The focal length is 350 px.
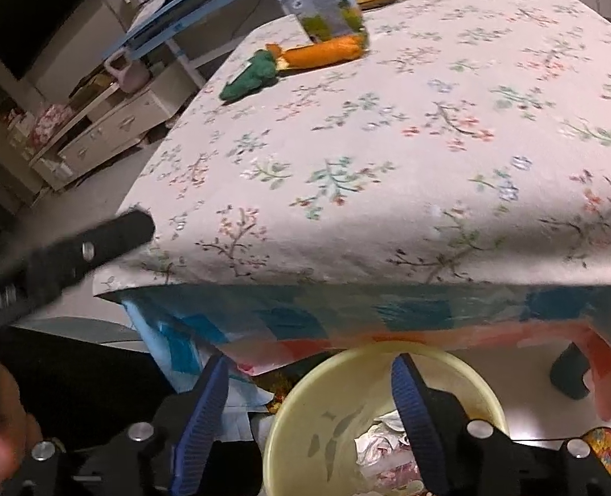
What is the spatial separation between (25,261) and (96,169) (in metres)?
2.52

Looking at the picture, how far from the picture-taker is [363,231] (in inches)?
6.55

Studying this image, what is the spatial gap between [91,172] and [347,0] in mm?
2450

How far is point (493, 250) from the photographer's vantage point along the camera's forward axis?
0.15 meters

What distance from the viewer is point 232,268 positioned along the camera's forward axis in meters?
0.22

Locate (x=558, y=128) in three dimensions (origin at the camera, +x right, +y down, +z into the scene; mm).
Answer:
(128, -64, 136)

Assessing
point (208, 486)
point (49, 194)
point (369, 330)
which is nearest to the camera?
point (369, 330)

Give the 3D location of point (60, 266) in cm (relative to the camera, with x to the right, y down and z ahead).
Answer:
(-9.1, 0.5, 10.7)

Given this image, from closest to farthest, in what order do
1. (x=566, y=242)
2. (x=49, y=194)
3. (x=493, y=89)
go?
(x=566, y=242)
(x=493, y=89)
(x=49, y=194)

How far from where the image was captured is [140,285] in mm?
272

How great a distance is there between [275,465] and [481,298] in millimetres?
230

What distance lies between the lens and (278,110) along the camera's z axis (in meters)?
0.28

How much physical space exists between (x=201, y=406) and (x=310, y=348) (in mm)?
277

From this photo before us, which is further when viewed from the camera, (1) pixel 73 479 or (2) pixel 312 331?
(2) pixel 312 331

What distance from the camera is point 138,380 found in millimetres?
304

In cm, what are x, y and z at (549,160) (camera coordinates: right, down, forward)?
(11.1, -4.3, 12.8)

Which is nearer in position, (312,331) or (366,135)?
(366,135)

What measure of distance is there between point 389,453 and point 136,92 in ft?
5.84

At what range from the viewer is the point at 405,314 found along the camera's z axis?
0.24 meters

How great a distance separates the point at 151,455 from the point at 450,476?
70mm

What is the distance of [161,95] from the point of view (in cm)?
146.9

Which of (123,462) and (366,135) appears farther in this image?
(366,135)

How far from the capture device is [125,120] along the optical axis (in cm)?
159.1
